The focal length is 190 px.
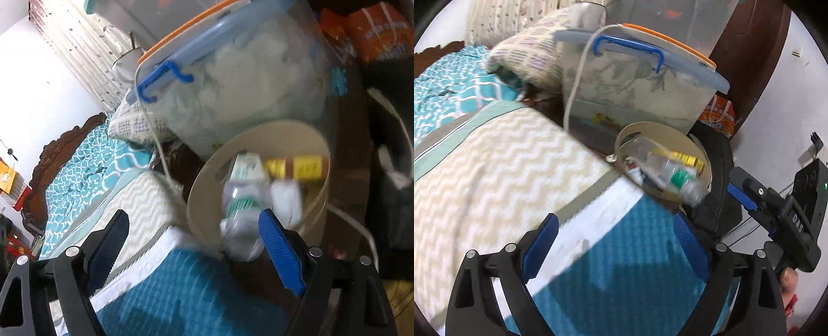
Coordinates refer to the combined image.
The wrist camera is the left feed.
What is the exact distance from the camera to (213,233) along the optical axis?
275 mm

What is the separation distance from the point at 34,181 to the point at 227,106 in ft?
8.103

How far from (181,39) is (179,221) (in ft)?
0.902

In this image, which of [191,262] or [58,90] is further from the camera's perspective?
[58,90]

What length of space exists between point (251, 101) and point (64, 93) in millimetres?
2617

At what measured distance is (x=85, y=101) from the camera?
2.074 m

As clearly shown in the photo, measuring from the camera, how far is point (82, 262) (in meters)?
0.060

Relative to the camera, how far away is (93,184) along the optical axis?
102.0 cm

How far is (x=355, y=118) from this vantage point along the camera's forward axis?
422 millimetres

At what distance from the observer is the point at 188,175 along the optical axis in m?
0.604

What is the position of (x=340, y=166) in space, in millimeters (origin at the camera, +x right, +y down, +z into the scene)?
(318, -1, 378)

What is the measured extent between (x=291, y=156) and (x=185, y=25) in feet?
0.882

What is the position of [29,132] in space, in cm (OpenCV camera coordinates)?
(-216.5, -44.1, 161.0)

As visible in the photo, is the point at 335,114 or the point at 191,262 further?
the point at 335,114

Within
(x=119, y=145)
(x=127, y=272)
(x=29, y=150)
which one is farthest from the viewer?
(x=29, y=150)

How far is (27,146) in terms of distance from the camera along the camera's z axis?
5.244 ft

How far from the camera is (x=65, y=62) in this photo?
1764 mm
